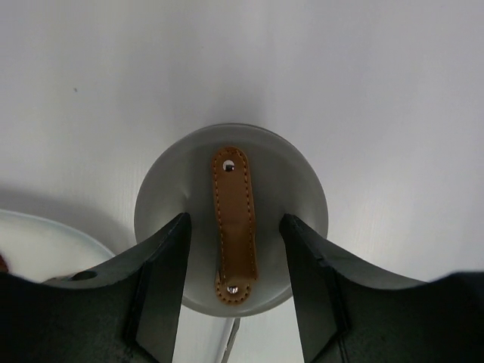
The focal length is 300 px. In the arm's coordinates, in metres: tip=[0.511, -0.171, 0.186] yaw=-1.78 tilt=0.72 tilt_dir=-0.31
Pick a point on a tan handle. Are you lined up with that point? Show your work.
Tan handle: pixel (231, 178)
Where the gripper would land if lowered straight down: (239, 222)
Error right in the picture ≈ -0.004 m
Error up in the picture ≈ 0.023 m
Picture right, in the arm's axes = (cos(yaw), sin(yaw)) = (cos(-1.78), sin(-1.78)) = (-0.208, -0.978)
Picture up, in the arm's axes = (-sin(yaw), cos(yaw)) = (0.978, -0.208)
Move = error right · picture right + error up · picture up = -0.004 · (-0.208, -0.978) + 0.023 · (0.978, -0.208) = (0.023, -0.001) m
Goal = tip + move = (0.511, -0.171) + (0.023, -0.001) = (0.534, -0.172) m
Length of the move = √(0.023² + (-0.001)²) = 0.023 m
Lined up (within 0.02 m)? 0.023 ≥ 0.02, so no
